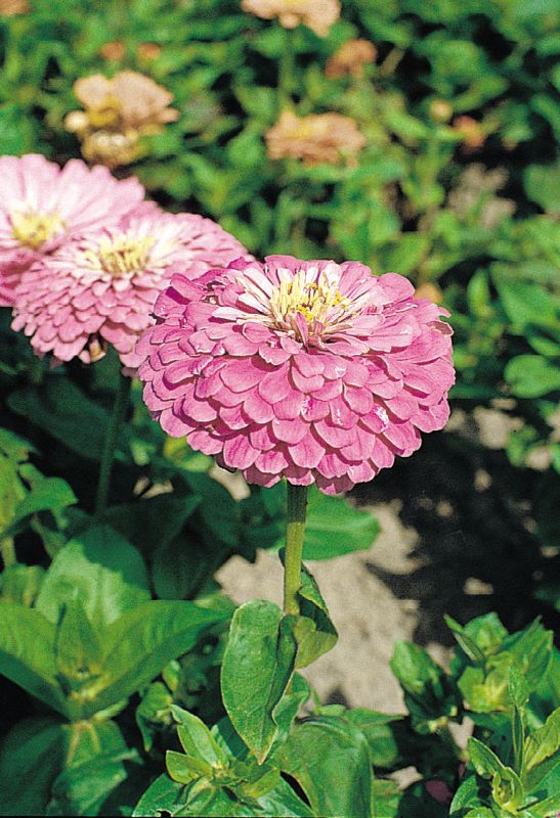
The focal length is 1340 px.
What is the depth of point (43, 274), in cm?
48.6
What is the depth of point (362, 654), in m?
0.731
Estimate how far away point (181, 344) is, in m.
0.409
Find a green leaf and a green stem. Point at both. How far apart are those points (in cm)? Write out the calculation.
Green leaf: at (256, 672), depth ≈ 42.6 cm
Green stem: at (112, 443), depth ≈ 52.5 cm
Offset across the image ≈ 9.1 cm
Depth offset = 52.5 - 42.6 = 9.9 cm
Total distance = √(offset across the image² + depth offset²) = √(9.1² + 9.9²) = 13.4 cm
